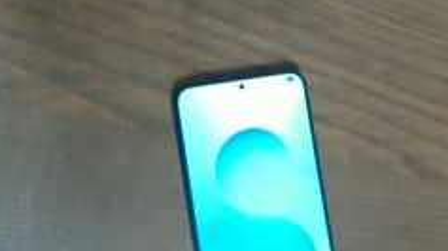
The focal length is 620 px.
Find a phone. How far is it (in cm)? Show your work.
Pixel: (242, 114)
Edges: (193, 236), (325, 215)
Apparent size = √((325 - 193)² + (236 - 215)²) = 134 px
True size ≈ 7.3 cm
Depth = focal length · true size / apparent size = 620 · 7.3 / 134 = 33.8 cm
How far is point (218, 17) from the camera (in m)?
0.339
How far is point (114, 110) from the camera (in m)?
0.312
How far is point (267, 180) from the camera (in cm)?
32.5
